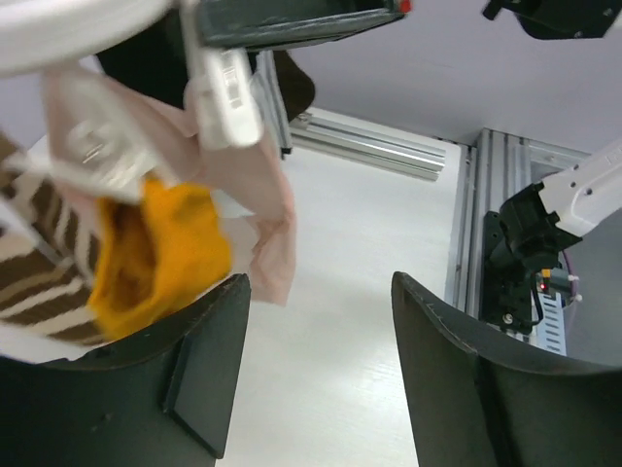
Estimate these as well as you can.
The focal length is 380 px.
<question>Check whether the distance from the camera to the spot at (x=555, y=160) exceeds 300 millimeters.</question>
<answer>Yes.</answer>
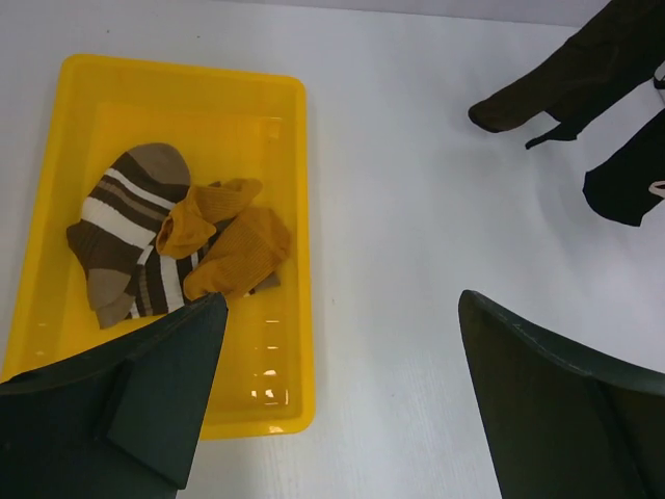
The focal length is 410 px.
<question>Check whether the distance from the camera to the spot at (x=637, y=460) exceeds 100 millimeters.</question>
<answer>No.</answer>
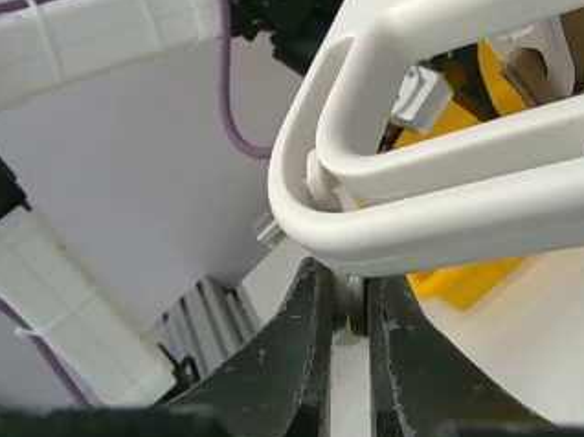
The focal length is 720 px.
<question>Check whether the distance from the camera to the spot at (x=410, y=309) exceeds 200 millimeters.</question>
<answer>No.</answer>
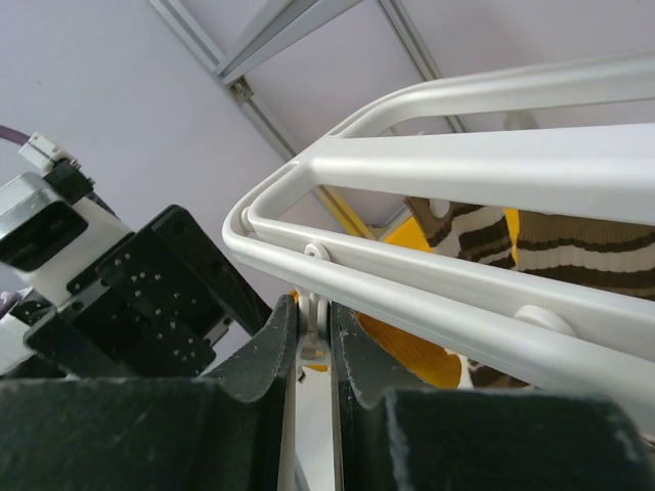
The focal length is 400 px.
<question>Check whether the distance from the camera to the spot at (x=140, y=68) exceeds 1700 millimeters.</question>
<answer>No.</answer>
